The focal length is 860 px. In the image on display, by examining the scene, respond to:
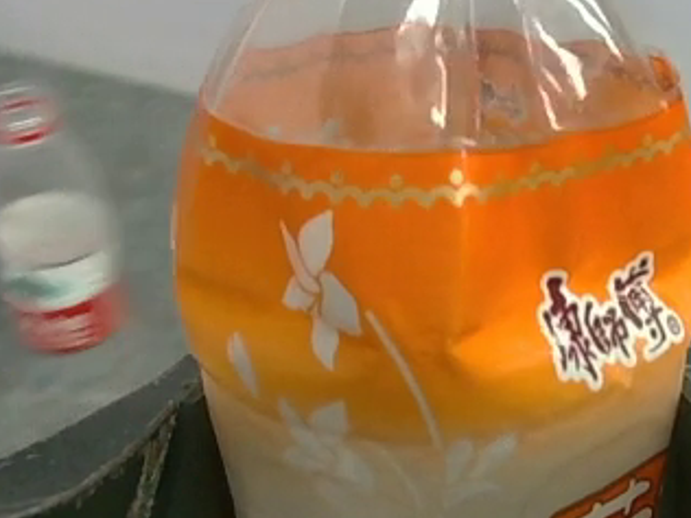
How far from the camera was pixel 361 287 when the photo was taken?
82 mm

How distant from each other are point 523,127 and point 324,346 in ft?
0.094

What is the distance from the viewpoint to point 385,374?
0.082m

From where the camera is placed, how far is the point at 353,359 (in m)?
0.083

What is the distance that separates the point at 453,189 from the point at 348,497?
3.5 centimetres

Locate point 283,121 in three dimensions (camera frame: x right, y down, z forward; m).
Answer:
(-0.006, -0.014, 0.086)

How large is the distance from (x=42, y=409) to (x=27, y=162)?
19.6 centimetres

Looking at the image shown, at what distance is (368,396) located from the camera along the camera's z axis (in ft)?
0.276

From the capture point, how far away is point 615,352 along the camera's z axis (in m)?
0.086

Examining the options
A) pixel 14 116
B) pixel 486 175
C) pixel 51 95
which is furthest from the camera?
pixel 51 95

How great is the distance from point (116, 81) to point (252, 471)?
0.778m

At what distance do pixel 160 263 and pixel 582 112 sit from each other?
0.619 meters

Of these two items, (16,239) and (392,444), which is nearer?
(392,444)

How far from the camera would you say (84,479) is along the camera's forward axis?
0.081 m

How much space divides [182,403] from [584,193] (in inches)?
2.06

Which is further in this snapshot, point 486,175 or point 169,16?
point 169,16

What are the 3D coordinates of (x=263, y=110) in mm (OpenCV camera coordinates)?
(-8, -15, 87)

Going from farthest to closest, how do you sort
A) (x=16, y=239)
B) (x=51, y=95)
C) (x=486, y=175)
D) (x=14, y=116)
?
1. (x=51, y=95)
2. (x=16, y=239)
3. (x=14, y=116)
4. (x=486, y=175)

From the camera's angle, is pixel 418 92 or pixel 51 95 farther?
pixel 51 95

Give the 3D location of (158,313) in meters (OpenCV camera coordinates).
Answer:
(-0.134, 0.039, 0.650)

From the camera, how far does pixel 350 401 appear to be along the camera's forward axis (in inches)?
3.35

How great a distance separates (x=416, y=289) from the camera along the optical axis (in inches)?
3.14

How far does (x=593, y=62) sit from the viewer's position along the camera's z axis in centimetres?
8.7
